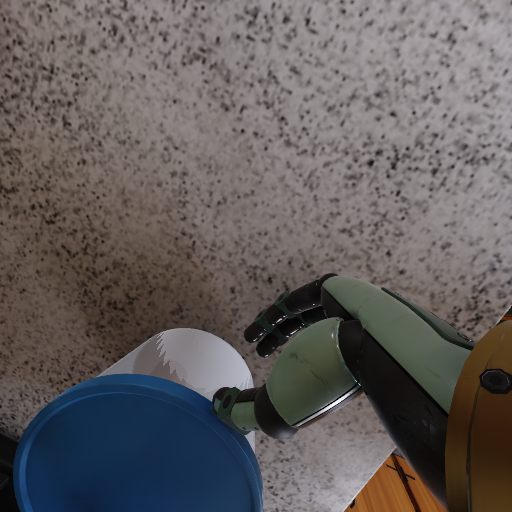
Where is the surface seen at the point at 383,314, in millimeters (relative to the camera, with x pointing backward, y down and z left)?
(-68, 18, -38)

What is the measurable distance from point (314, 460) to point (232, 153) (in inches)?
12.01

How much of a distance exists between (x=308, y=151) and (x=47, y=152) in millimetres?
221

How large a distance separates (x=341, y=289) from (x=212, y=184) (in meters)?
0.138

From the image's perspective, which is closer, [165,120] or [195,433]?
[195,433]

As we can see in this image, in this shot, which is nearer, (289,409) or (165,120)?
(289,409)

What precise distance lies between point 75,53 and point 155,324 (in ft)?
0.763

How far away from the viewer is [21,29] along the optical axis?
0.178 m

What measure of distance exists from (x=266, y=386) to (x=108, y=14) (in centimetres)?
27.0

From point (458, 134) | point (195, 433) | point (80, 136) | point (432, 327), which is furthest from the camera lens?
point (80, 136)

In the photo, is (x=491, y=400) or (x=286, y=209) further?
(x=286, y=209)

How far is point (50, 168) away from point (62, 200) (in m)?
0.028

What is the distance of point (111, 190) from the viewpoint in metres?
0.197

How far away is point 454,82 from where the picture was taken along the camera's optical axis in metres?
0.156

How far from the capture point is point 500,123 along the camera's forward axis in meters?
0.158

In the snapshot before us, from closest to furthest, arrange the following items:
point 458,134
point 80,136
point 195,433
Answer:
1. point 195,433
2. point 458,134
3. point 80,136

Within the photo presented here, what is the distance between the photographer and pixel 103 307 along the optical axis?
22.1cm

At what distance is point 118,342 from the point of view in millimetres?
227

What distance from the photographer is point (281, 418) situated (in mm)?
78

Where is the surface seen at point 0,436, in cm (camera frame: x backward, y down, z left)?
(-26.3, 20.9, 29.6)

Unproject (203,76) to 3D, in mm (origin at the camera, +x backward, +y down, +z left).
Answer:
(-171, -136, 40)

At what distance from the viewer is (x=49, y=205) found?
205 mm

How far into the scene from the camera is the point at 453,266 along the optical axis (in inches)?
7.10
